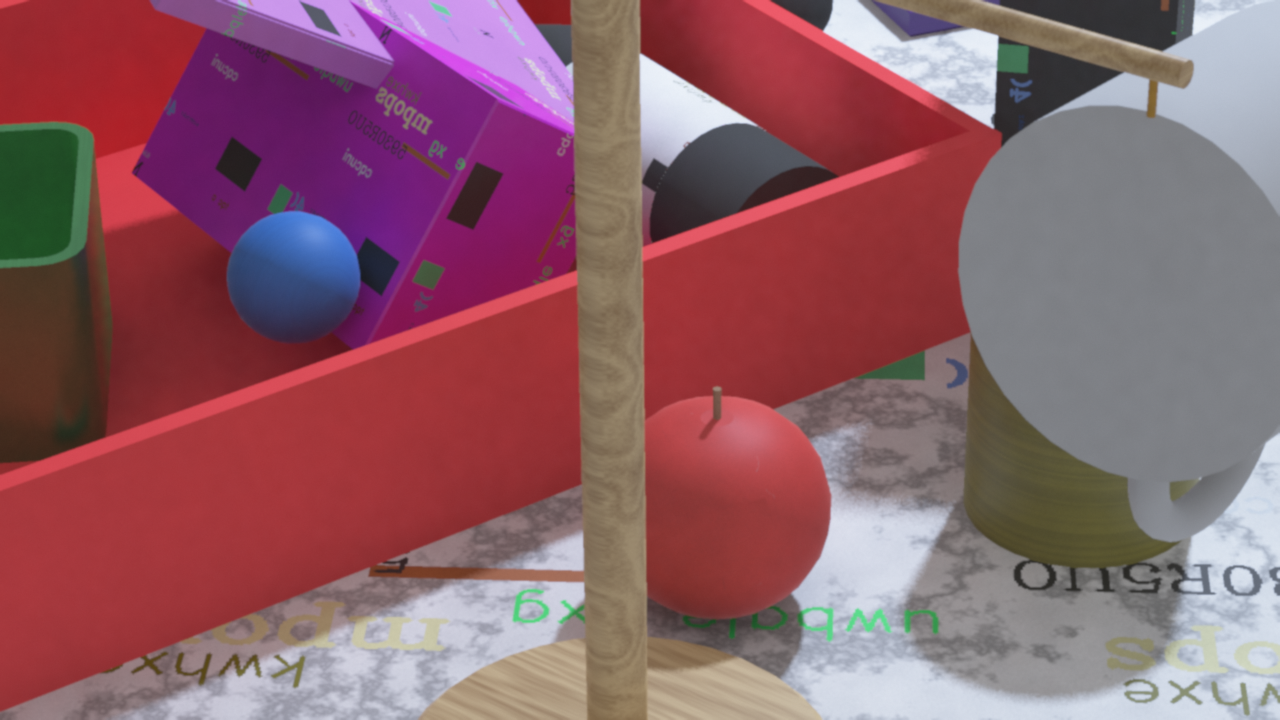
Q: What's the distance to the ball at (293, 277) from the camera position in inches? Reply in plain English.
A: Its depth is about 44.0 inches.
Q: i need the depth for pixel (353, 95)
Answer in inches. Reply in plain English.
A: It's 46.4 inches away.
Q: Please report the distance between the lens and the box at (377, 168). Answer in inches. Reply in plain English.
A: 45.6 inches, roughly.
